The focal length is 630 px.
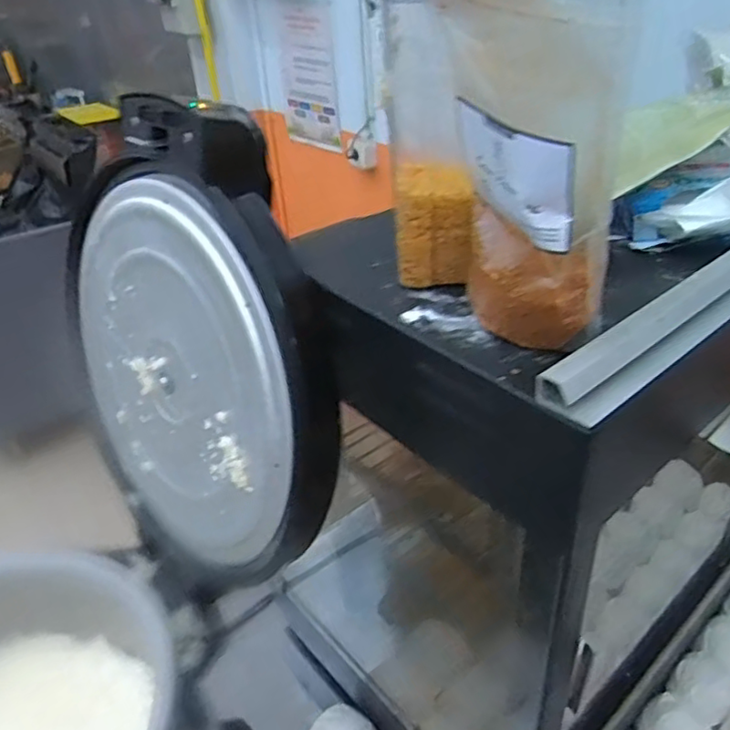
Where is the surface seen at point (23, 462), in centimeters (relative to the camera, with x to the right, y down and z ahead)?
(-117.1, 33.8, 235.2)

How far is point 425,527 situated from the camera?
91.7cm

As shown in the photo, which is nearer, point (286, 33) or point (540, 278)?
point (540, 278)

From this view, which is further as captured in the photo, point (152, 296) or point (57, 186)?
point (57, 186)

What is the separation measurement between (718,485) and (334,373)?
83.7cm

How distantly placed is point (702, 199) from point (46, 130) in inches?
94.45

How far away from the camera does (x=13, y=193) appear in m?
2.373

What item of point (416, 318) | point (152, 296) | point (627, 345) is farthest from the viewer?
point (152, 296)

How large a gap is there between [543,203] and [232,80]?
217.5cm

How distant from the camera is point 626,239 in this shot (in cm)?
47.9

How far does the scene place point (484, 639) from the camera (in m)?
0.872

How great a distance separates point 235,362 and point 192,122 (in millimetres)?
171

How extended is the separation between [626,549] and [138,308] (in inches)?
30.38

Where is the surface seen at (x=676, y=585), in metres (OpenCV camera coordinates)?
(0.472, 0.335, 0.914)

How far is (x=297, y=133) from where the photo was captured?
2.224m

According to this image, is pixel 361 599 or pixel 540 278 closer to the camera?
pixel 540 278

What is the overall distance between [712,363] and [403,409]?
0.246 metres

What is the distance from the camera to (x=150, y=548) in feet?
2.055

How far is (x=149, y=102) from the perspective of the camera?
48.8 centimetres

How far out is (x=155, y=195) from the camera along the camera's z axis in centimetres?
51.5

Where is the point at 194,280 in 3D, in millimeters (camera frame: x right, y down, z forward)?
(-127, -64, 499)

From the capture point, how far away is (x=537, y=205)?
308 mm

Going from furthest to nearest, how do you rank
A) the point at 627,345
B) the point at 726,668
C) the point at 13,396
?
the point at 13,396
the point at 726,668
the point at 627,345
